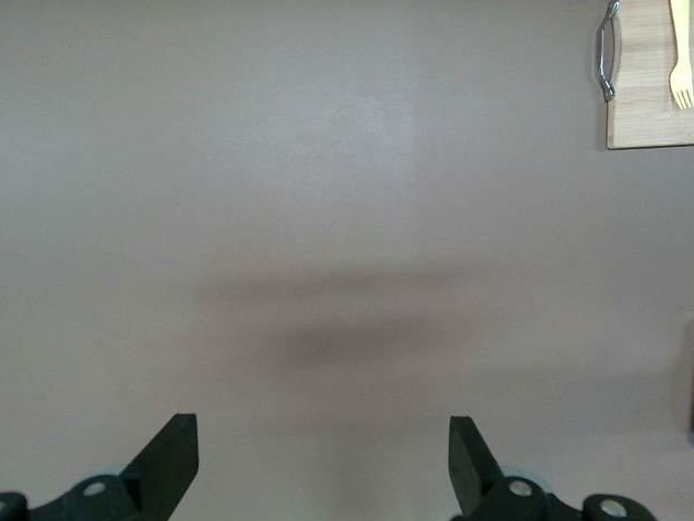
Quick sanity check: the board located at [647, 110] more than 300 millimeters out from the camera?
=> yes
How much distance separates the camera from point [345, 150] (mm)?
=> approximately 561 millimeters
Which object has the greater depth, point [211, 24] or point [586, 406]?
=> point [586, 406]
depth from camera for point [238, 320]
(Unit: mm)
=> approximately 599 millimeters
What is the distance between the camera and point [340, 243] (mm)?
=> approximately 581 millimeters
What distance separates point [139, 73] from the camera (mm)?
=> approximately 547 millimeters
